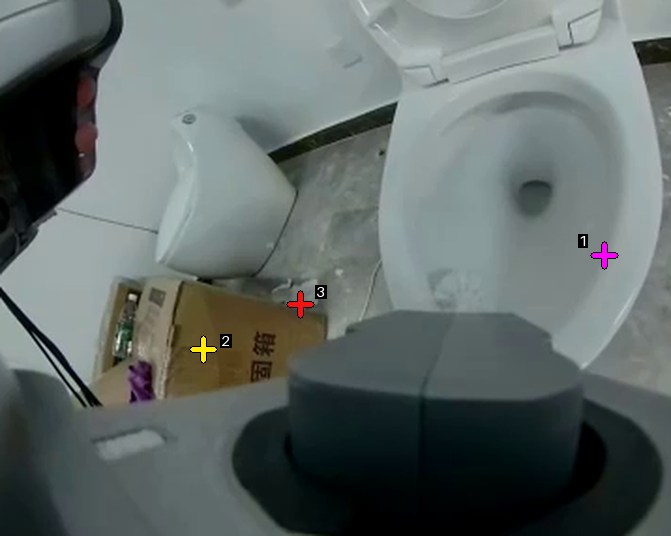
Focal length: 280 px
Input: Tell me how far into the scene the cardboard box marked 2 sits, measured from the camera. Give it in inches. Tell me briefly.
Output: Approximately 28.1 inches.
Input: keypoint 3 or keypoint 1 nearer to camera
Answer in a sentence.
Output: Keypoint 1 is closest.
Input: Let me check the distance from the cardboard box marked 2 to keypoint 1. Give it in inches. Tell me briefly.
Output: Around 31.5 inches.
